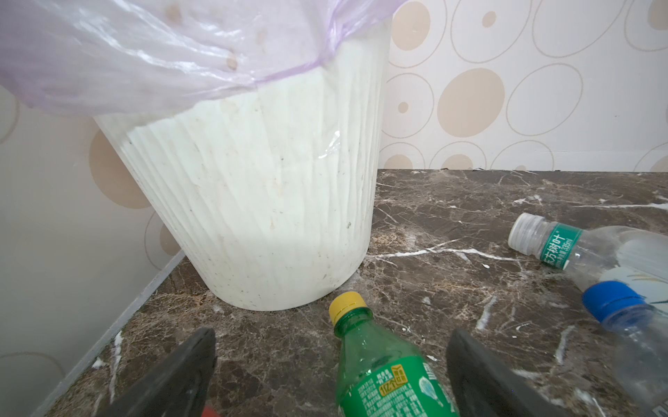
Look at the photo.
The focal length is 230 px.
L/R of the green bottle w.r.t. gripper - Right.
forward reach from the jaw tips to the green bottle - 1.2 centimetres.
wrist image vertical delta from the gripper's centerline to the green bottle - Down 4.5 centimetres.
